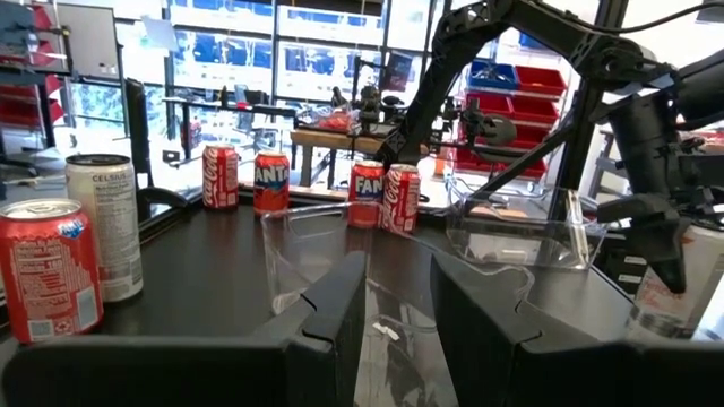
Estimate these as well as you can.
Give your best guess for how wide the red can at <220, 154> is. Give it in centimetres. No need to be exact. around 6 cm
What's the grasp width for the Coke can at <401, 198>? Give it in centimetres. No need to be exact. around 6 cm
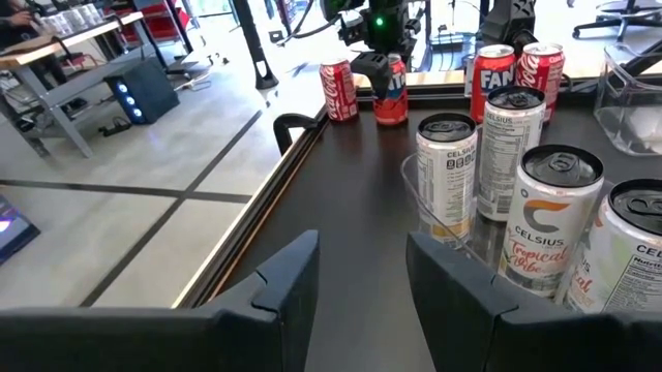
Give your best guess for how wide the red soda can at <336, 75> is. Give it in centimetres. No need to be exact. around 6 cm
